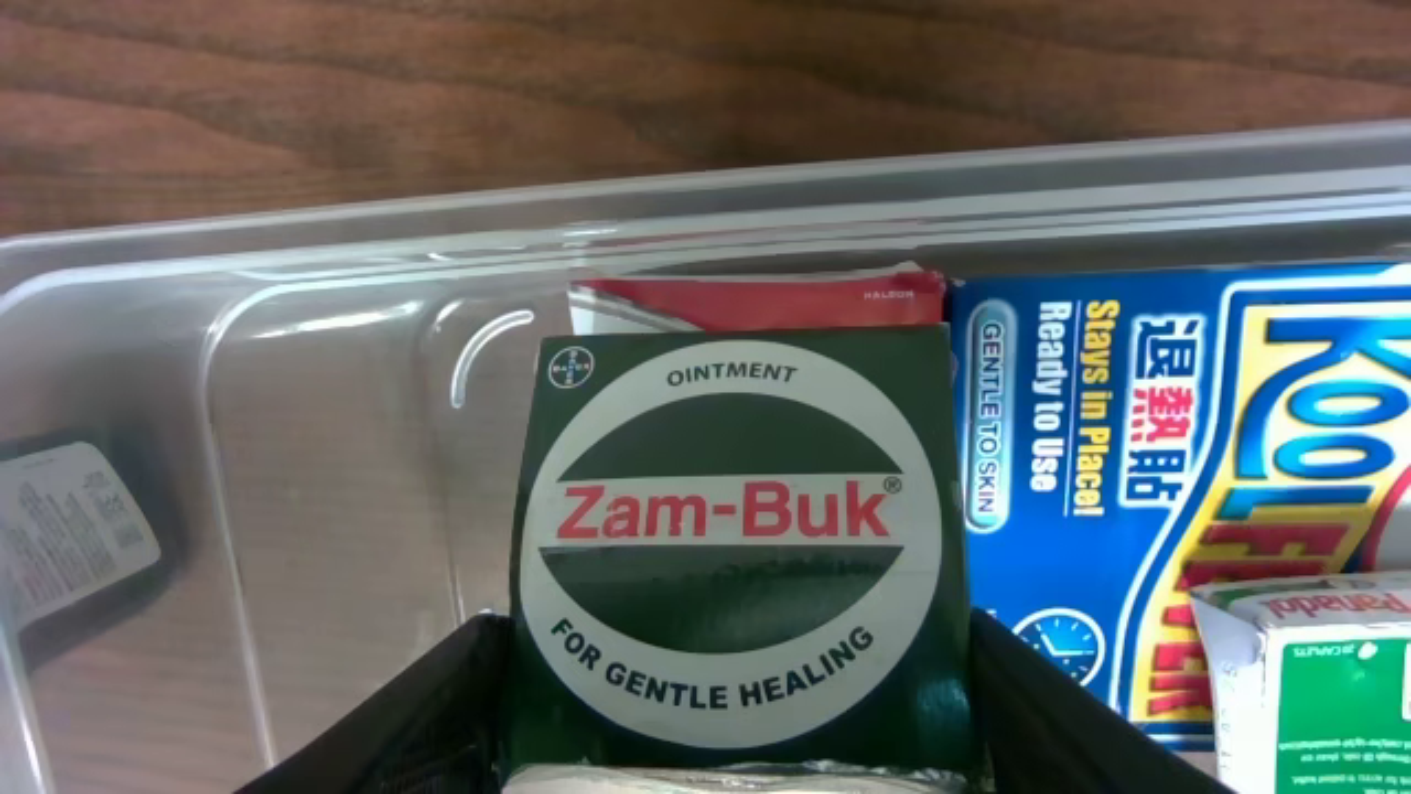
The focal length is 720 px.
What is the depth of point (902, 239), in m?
0.163
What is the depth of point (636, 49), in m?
0.160
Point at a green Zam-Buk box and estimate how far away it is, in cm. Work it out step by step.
Location: (741, 605)
Edge pixels: (513, 550), (963, 547)
Size in the image = sqrt((963 - 513)**2 + (550 - 547)**2) = 450 px
Actual size ~ 5.5 cm
Distance from the camera = focal length * actual size / size in the image = 720 * 5.5 / 450 = 8.8 cm
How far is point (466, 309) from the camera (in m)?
0.174
